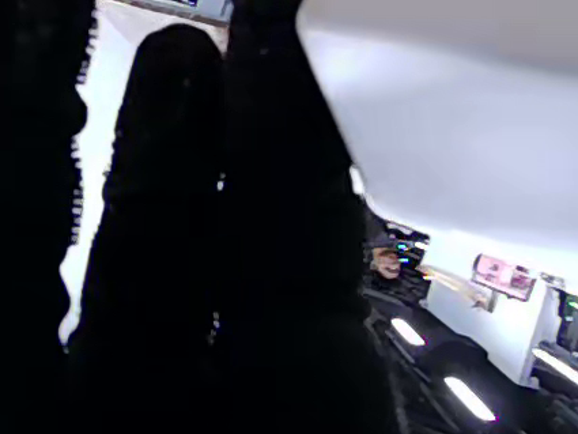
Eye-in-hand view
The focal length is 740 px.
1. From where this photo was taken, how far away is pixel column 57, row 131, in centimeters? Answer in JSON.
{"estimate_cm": 8.7}
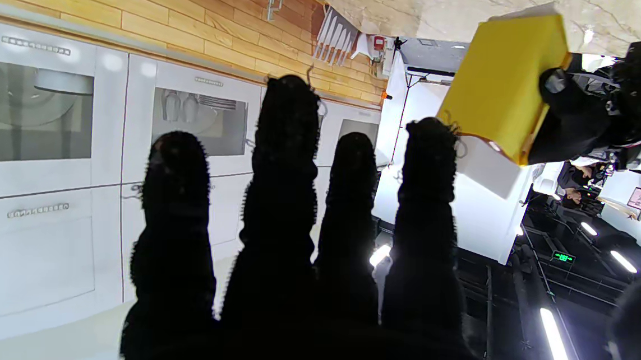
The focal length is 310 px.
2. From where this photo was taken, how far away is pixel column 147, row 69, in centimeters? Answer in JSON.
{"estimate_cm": 49.5}
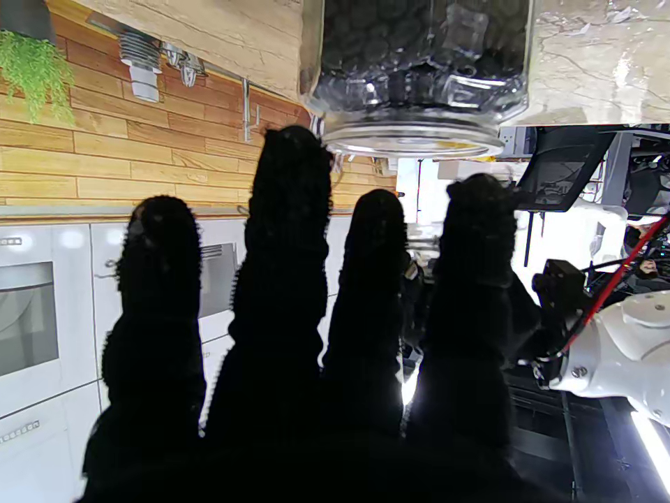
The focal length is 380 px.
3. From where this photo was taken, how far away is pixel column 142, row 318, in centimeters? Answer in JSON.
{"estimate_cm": 8.5}
